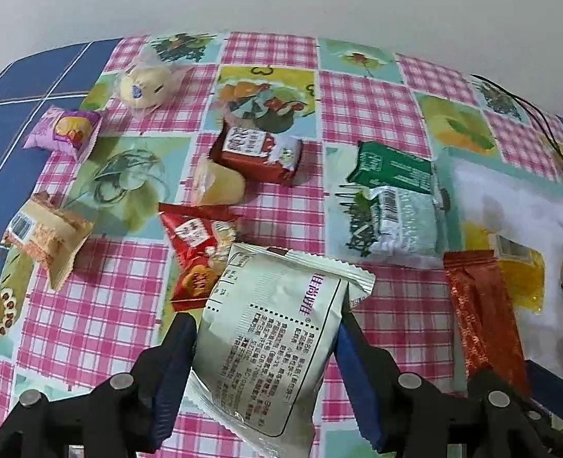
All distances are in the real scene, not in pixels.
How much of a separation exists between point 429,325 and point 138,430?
0.228 m

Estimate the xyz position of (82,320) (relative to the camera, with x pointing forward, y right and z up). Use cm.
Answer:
(20.3, -15.2, -7.0)

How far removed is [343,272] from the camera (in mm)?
121

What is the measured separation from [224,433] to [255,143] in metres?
0.228

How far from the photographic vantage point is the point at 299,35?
408 millimetres

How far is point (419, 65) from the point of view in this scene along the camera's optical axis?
15.73 inches

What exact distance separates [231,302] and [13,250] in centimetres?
25.7

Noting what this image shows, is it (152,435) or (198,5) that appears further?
(198,5)

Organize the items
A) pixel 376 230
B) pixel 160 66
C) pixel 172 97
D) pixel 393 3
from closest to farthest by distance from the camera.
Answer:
pixel 376 230 < pixel 160 66 < pixel 172 97 < pixel 393 3

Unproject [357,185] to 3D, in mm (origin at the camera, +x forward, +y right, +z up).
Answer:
(286, 70, 40)

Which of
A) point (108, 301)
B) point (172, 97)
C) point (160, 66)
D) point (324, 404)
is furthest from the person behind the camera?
point (172, 97)

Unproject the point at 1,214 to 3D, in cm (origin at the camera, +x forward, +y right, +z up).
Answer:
(23.6, -28.9, 1.8)

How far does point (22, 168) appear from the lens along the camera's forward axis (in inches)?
10.51

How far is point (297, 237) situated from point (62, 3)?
1.772 feet

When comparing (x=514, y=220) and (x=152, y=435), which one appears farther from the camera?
(x=514, y=220)

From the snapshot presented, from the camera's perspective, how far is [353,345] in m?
0.094

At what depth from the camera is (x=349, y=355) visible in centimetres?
9.5

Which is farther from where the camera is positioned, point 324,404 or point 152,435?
point 324,404

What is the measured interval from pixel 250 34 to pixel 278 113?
178 mm

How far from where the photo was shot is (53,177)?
0.866ft

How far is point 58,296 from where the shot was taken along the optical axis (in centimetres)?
20.9

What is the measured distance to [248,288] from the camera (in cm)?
11.4

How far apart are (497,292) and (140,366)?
0.585ft
